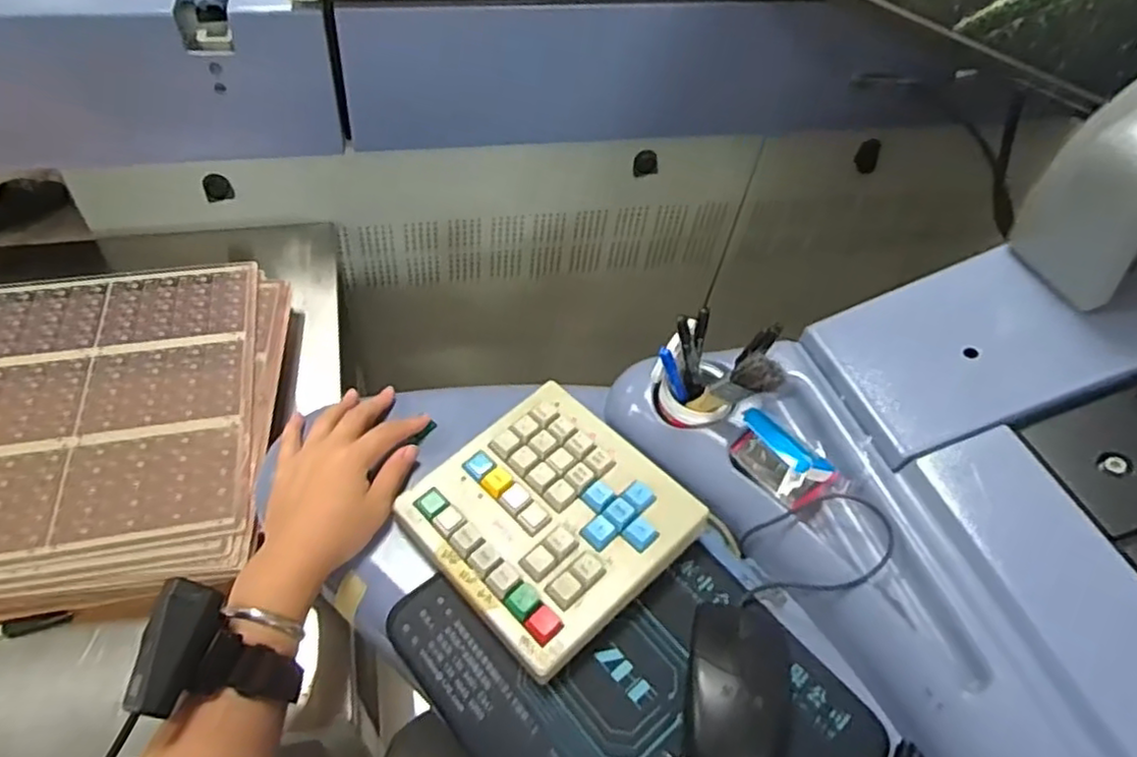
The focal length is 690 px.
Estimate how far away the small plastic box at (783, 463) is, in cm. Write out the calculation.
Edge pixels: (735, 421), (823, 491)
True span ~ 7.7 cm
Span in the image = sqrt((823 - 735)**2 + (491 - 421)**2) = 112 px
Depth = focal length * true span / span in the image = 690 * 7.7 / 112 = 47.4 cm
